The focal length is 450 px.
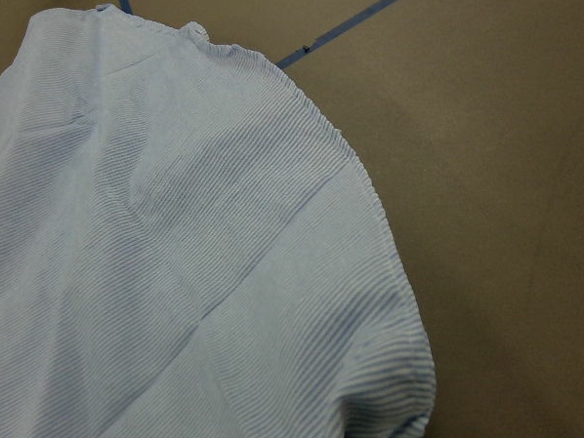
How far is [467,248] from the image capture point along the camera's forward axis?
0.24 m

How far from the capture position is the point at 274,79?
298mm

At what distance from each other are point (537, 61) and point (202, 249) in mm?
236

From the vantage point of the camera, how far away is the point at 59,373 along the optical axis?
0.875ft

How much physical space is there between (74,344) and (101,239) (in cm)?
6.7

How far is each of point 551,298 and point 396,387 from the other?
10.7 cm

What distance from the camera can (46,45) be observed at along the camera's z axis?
38.9 cm

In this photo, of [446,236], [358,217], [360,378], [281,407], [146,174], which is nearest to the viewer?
[360,378]

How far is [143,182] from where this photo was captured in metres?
0.30

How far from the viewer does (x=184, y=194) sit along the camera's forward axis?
11.24 inches

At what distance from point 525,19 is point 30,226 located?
37.0 centimetres

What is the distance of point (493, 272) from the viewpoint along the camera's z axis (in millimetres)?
235

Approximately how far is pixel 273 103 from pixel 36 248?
19.7cm

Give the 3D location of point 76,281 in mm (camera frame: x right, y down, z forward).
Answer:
(-137, 40, 288)

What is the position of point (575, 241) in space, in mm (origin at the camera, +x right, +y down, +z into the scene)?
(144, 11, 229)

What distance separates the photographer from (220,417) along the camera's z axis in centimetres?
22.7

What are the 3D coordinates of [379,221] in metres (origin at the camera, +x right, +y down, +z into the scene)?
(0.041, 0.001, 0.210)

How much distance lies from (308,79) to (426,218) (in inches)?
5.62

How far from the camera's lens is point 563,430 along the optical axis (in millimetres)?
197

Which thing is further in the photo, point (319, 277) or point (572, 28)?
point (572, 28)

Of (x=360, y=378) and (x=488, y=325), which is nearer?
(x=360, y=378)

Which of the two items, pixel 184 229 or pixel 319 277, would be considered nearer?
pixel 319 277

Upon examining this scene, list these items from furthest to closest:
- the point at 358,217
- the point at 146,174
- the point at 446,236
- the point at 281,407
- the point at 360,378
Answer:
the point at 146,174, the point at 446,236, the point at 358,217, the point at 281,407, the point at 360,378
